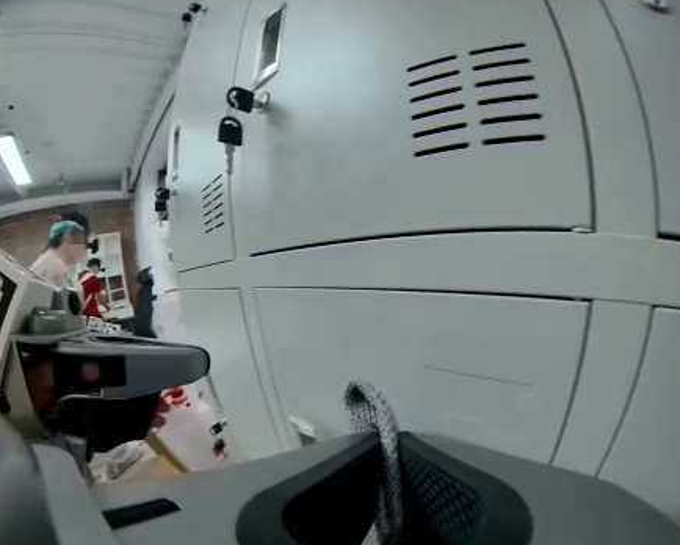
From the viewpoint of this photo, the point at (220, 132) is 0.183m away.
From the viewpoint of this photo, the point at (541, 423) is 0.078m away.
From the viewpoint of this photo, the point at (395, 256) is 0.132m away.
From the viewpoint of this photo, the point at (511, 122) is 0.085m away.
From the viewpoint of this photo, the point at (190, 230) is 0.358m away.
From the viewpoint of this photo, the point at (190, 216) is 0.353m away.
